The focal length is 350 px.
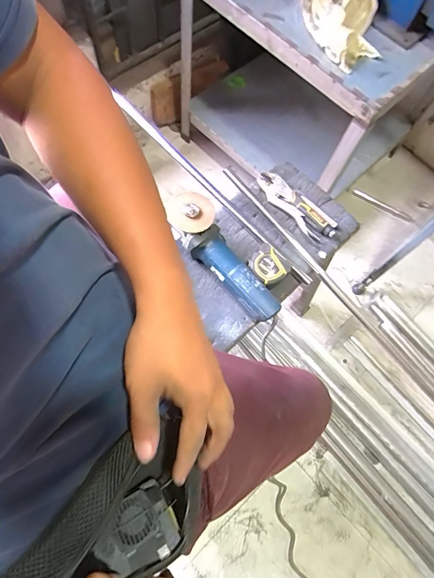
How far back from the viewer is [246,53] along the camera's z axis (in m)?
1.282

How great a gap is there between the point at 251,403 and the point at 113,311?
0.272 metres

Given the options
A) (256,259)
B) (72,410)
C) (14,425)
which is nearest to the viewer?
(14,425)

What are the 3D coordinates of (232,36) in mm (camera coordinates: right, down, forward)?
(51, -870, 1260)

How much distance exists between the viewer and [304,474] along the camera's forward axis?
3.159ft

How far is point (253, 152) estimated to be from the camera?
1.185 metres

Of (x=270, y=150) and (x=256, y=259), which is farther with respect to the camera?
(x=270, y=150)

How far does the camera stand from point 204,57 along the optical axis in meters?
1.446

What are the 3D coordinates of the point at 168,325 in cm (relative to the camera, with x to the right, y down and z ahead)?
(-4.1, 3.2, 29.4)

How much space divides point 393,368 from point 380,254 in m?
0.394

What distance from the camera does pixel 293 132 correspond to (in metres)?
1.186

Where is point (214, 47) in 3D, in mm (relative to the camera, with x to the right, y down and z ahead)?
(-9, -913, 1378)

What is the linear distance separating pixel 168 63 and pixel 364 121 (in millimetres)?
844

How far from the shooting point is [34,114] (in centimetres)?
32.9

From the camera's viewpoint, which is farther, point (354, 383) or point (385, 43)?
point (354, 383)

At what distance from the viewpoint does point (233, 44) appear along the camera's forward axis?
1.290 m

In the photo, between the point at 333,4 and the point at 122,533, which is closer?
the point at 122,533

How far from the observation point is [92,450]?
30.2cm

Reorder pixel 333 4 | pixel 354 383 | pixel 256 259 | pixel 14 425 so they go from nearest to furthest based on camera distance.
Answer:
pixel 14 425 < pixel 256 259 < pixel 333 4 < pixel 354 383

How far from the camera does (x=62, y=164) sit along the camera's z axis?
0.330 m

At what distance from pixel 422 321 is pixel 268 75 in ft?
3.248

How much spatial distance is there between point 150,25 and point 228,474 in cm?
135.8

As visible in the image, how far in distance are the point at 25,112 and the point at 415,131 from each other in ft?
4.372
